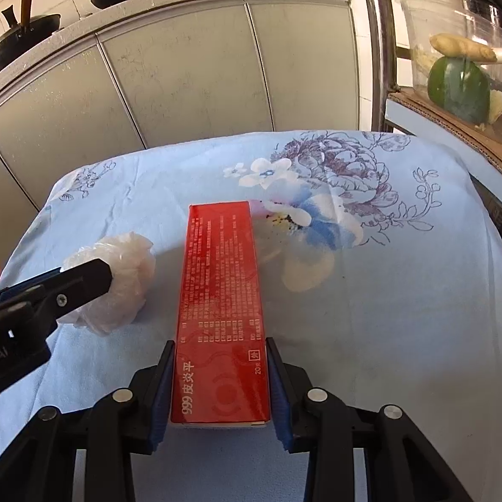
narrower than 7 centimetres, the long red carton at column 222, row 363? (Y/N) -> Y
